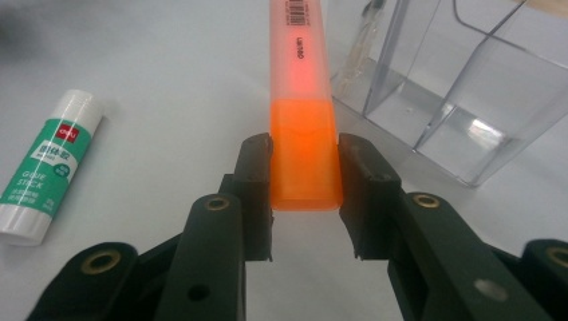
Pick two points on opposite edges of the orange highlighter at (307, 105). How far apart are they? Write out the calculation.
Physical size: about 2.3 cm
Opposite edges: (271, 105), (331, 105)
Apparent size = 331 - 271 = 60 px
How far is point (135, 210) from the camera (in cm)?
17.0
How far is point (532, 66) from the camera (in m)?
0.113
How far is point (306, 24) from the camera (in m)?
0.138
